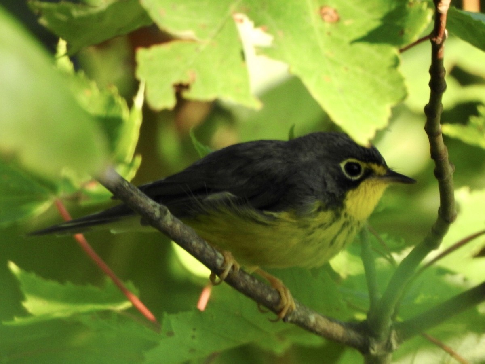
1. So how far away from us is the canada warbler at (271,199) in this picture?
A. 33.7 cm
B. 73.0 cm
A
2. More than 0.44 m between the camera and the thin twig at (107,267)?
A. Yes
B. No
B
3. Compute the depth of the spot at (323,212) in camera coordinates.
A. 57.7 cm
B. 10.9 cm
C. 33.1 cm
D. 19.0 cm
C
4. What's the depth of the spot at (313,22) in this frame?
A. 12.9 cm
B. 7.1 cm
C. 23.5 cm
C
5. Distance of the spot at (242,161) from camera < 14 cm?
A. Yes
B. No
B
